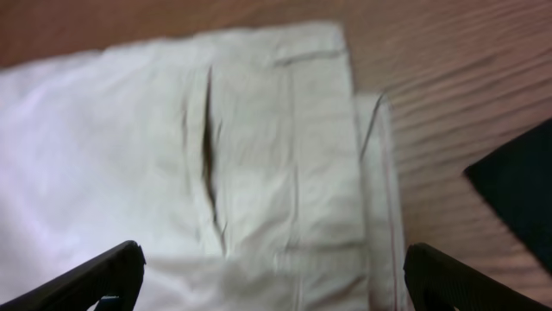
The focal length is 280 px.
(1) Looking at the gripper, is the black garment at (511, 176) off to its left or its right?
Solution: Right.
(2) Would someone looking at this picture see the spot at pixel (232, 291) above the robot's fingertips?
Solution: No.
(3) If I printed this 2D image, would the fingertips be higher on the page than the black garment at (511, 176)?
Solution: No.
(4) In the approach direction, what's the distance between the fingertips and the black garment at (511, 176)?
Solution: 7.4 cm.
